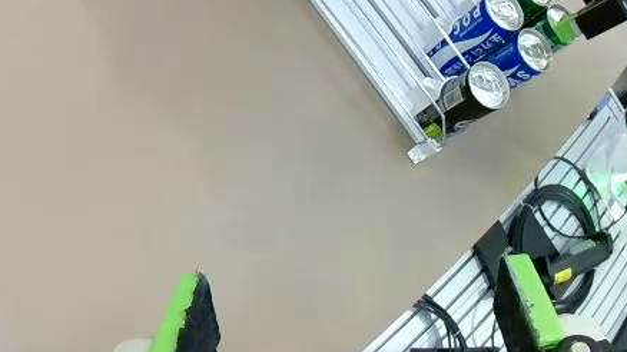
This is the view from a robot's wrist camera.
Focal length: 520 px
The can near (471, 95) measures 50 millimetres across.
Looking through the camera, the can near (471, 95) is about 506 millimetres away.
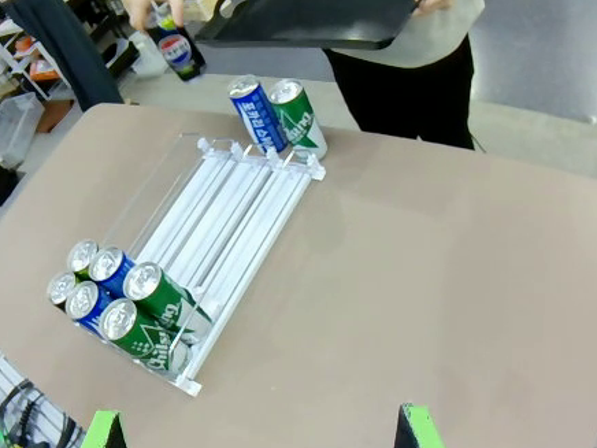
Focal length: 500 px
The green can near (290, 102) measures 50 millimetres across.
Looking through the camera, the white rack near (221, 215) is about 768 millimetres away.
